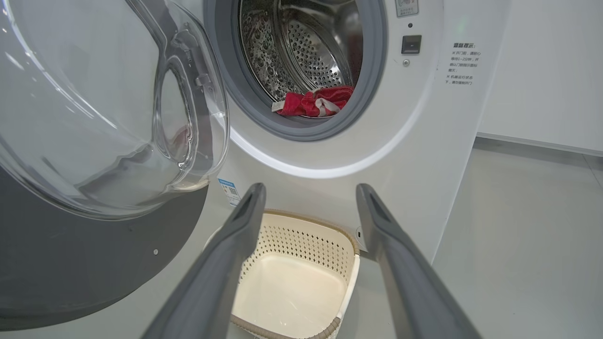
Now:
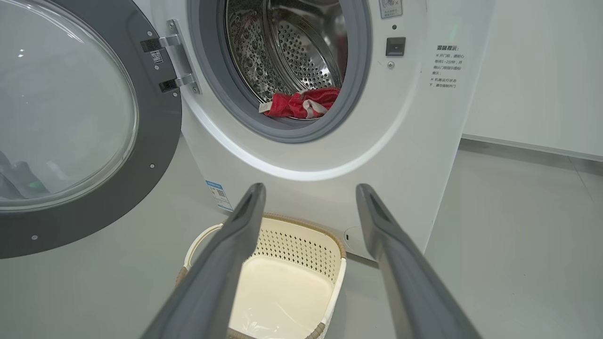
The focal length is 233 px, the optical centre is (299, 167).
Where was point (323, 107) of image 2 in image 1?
[335, 105]
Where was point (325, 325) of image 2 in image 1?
[340, 320]
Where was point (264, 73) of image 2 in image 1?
[274, 73]
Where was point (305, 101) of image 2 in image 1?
[317, 100]
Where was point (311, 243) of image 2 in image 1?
[323, 240]
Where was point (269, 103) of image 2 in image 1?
[282, 102]
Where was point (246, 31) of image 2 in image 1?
[257, 31]
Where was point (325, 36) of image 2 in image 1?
[335, 34]
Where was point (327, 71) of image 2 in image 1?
[337, 70]
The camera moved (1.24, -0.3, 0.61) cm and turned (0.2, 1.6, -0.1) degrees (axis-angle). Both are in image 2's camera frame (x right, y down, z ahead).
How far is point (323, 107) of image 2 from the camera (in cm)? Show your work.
In image 1: (335, 105)
Lens distortion: small
Corrected for the turn = (335, 105) rotated by (-0.2, -1.6, 0.1) degrees = (328, 106)
Parallax in x = 328 - 323 = 5 px, too small to triangulate
Depth by eye ≈ 47.2 cm
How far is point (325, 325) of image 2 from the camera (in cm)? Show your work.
In image 1: (340, 320)
Lens distortion: small
Corrected for the turn = (340, 320) rotated by (-0.2, -1.6, 0.1) degrees = (333, 321)
Parallax in x = 333 - 325 = 8 px, too small to triangulate
Depth by eye ≈ 31.5 cm
